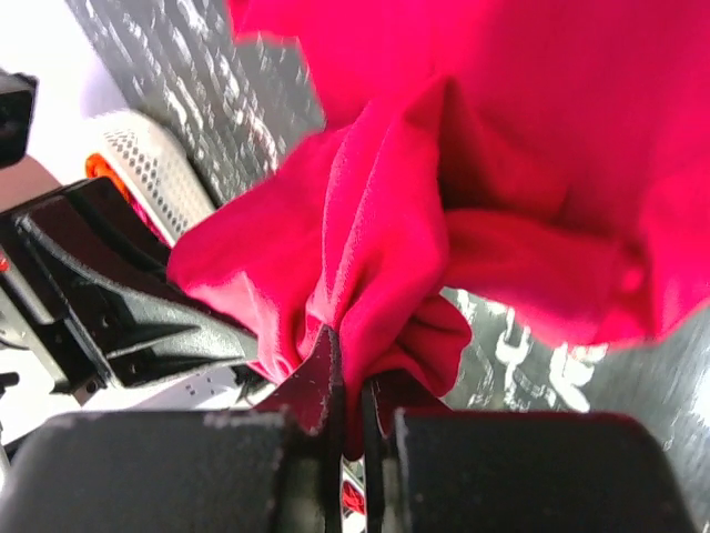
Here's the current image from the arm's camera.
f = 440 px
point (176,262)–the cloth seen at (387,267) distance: 5.2 inches
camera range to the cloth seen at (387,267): 4.4 inches
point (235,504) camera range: 1.2 inches
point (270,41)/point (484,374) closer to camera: Point (270,41)
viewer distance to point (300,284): 6.3 inches
